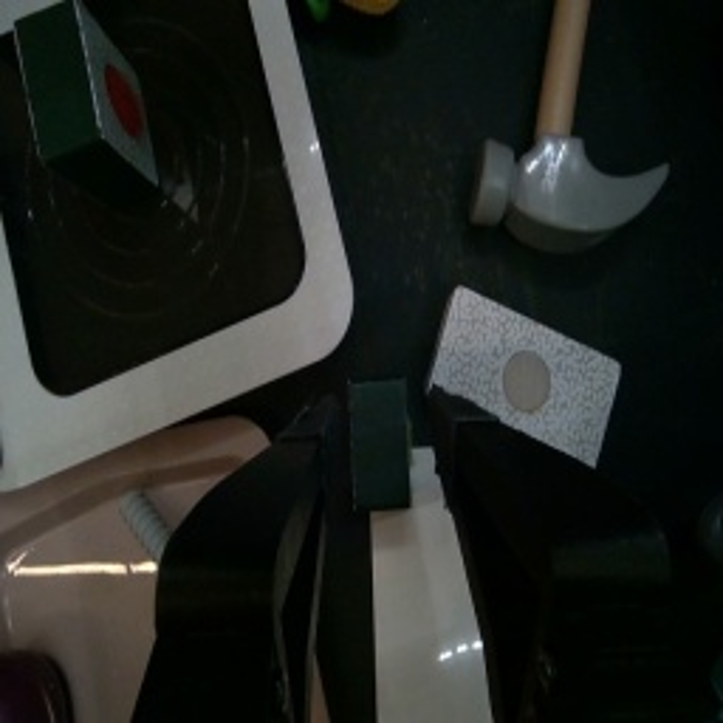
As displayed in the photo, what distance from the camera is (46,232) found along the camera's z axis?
0.205m

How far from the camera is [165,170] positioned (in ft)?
0.667

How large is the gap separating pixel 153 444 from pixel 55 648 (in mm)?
91

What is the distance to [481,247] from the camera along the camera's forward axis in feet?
0.695

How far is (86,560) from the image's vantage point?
0.701ft

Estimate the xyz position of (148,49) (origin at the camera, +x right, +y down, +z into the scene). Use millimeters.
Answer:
(-99, -110, 205)

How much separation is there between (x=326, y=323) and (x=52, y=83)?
121mm

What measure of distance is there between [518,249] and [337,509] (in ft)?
0.415

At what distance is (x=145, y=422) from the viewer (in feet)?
0.630

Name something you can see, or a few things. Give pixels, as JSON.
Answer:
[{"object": "hammer", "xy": [563, 176]}]

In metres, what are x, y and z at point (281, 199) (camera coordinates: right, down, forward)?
(-0.036, -0.055, 0.199)

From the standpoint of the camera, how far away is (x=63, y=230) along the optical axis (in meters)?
0.205

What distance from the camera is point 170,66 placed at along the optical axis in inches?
8.07

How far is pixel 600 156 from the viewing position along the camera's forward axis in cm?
21.2

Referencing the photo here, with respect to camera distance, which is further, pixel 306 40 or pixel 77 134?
pixel 306 40

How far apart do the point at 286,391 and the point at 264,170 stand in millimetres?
77
